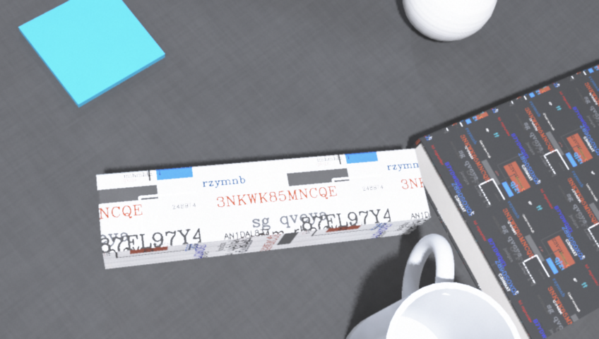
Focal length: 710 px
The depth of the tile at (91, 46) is 0.469 meters.
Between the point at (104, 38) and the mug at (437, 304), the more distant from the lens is the point at (104, 38).
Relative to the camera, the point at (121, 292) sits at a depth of 0.422 meters.
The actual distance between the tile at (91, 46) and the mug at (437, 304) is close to 0.274 meters.
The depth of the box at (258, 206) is 0.416 meters.
